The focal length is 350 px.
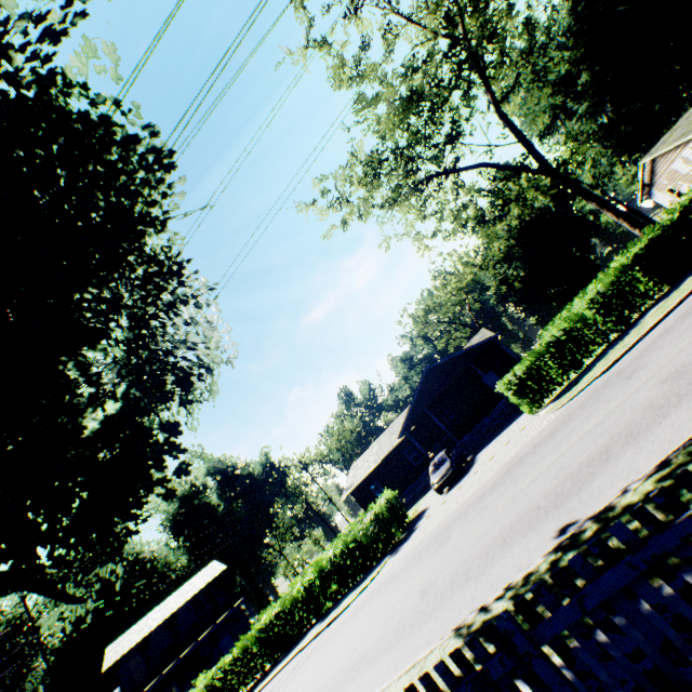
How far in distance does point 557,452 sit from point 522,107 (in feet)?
215

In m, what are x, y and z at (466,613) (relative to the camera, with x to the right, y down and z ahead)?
(2.29, 5.09, 6.58)

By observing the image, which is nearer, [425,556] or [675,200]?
[425,556]

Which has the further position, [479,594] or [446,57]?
[446,57]

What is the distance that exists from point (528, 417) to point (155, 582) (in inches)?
2946

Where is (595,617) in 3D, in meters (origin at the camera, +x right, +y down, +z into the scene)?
(1.87, 2.04, 2.59)

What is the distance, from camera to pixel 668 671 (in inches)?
111

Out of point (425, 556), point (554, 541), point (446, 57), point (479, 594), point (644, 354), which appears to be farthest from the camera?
point (446, 57)

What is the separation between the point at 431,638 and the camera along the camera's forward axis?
6.91 m

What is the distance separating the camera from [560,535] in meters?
6.11

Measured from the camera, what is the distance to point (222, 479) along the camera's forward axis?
3113 inches

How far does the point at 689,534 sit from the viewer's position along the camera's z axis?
238 centimetres

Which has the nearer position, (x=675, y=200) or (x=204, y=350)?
(x=204, y=350)

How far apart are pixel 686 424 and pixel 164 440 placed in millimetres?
14017

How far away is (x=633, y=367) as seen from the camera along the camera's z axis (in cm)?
1058

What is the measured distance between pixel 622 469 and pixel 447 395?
1018 inches

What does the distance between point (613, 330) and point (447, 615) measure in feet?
49.6

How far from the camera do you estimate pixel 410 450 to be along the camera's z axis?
4253 centimetres

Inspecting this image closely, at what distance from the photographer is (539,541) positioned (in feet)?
21.6

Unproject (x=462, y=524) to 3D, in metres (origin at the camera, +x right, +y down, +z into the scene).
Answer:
(3.93, 6.06, 11.71)

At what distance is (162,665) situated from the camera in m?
30.3

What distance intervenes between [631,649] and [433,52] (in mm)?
23377

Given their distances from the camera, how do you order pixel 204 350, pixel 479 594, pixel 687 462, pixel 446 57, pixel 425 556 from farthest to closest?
pixel 446 57 → pixel 204 350 → pixel 425 556 → pixel 479 594 → pixel 687 462
